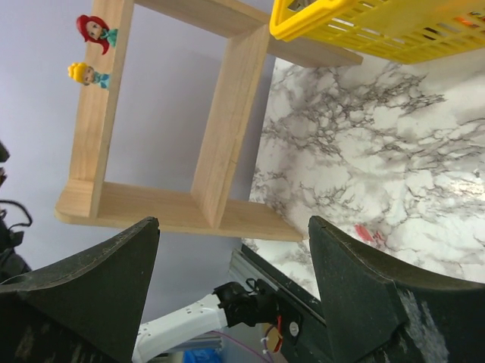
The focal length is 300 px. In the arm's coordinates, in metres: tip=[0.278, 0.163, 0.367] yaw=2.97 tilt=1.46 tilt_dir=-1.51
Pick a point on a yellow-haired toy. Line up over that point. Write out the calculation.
Yellow-haired toy: at (83, 73)
Where the gripper would land: right of the picture
Gap right in the picture ≈ -0.265 m
Gap up in the picture ≈ 0.289 m
Picture right, in the arm's axes = (cos(yaw), sin(yaw)) = (cos(2.97), sin(2.97)) = (-0.985, 0.171)
Picture up, in the arm's axes = (-sin(yaw), cos(yaw)) = (-0.171, -0.985)
Move = gap right · picture right + gap up · picture up = -0.265 · (-0.985, 0.171) + 0.289 · (-0.171, -0.985) = (0.212, -0.330) m
New position = tip + move = (0.278, 0.163) + (0.212, -0.330) = (0.490, -0.167) m
Length of the move = √(0.212² + (-0.330)²) = 0.392 m
Lined up already (within 0.02 m)? 0.392 ≥ 0.02, so no
